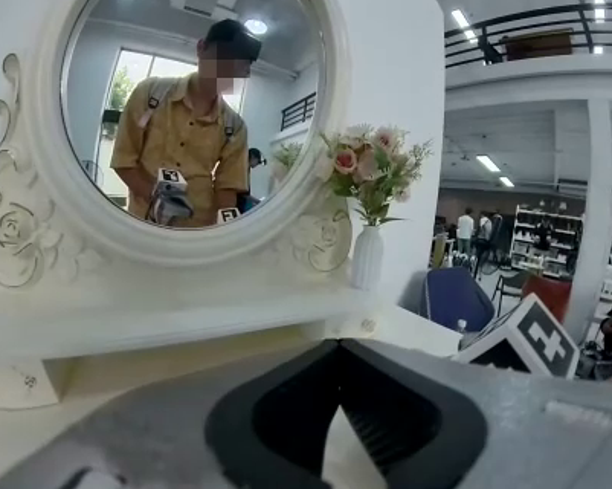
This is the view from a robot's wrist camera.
Input: the depth at point column 534, row 210, in inches?
Output: about 130.8 inches
Input: Is point column 402, row 129 less than 9.4 inches away from where the picture was taken? Yes or no?
Output: no
Input: Can you tell how much farther the camera is from point column 447, row 260 than from point column 522, row 116, in inches?
Output: about 95.5 inches
Input: Quick one: point column 429, row 107 or point column 371, row 49, which is farther out from the camera?
Output: point column 429, row 107
